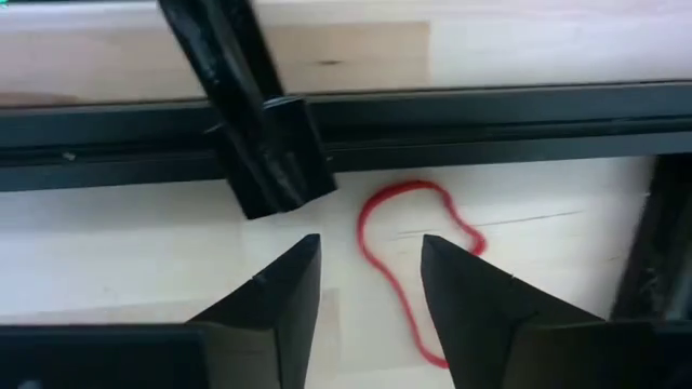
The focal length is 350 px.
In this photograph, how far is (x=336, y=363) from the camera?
14.9 cm

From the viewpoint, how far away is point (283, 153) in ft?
0.281

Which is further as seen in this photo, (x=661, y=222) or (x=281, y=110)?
(x=661, y=222)

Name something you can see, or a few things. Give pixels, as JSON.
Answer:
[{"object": "red band", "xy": [390, 277]}]

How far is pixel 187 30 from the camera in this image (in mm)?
68

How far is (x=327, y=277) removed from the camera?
0.133 meters

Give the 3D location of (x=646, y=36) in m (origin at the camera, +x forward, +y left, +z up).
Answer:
(0.109, -0.094, 0.050)

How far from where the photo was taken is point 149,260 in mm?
124

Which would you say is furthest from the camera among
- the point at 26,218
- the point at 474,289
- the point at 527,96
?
the point at 26,218

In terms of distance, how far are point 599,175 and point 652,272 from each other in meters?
0.047

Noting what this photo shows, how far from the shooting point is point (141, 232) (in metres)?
0.120

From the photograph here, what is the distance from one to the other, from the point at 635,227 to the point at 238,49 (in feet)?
0.516

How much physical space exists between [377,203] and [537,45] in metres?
0.070

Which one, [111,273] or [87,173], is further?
[111,273]

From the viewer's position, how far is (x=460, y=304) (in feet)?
0.261

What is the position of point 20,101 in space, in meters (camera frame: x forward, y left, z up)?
(0.100, 0.093, 0.027)

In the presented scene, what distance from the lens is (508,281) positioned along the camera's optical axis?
2.90 inches

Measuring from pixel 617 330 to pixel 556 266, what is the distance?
11.5 centimetres
